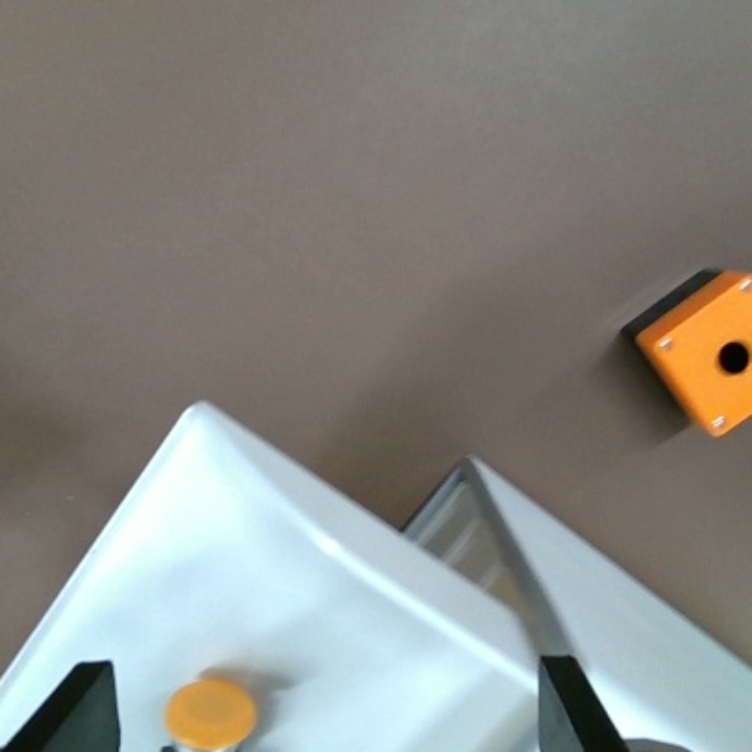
Q: In the real world, how wide is the orange cap at pixel x=208, y=712? Use metres. Return JSON.
A: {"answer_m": 0.037}
Q: What is the distance between the camera and the orange cap at pixel x=208, y=712? Use metres. Return JSON.
A: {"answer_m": 0.299}
